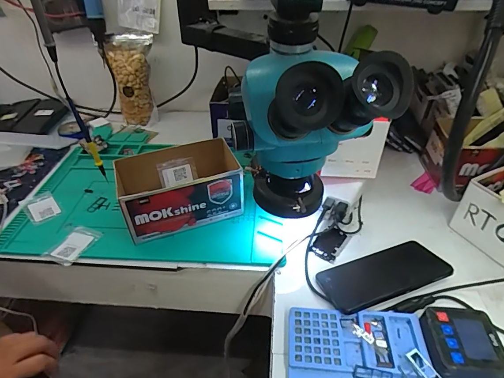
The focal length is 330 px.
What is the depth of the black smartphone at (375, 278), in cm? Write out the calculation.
Opposite edges: (325, 296), (437, 256)
Physical size across the line of sight ≈ 15.7 cm
Size in pixels = sqrt((437 - 325)^2 + (296 - 256)^2) = 119 px
Distance from the camera = focal length * physical size / size in pixels = 330 * 15.7 / 119 = 43.5 cm
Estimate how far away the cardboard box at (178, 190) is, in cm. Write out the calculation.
Opposite edges: (118, 204), (243, 169)
Physical size across the line of sight ≈ 20.5 cm
Size in pixels = sqrt((243 - 118)^2 + (204 - 169)^2) = 130 px
Distance from the camera = focal length * physical size / size in pixels = 330 * 20.5 / 130 = 52.0 cm
